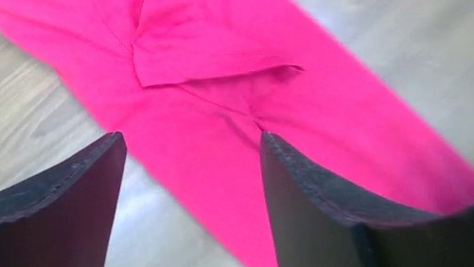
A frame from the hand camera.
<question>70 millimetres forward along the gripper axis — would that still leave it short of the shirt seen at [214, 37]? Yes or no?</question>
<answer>yes</answer>
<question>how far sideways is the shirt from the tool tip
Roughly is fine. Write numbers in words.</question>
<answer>right fourteen millimetres</answer>
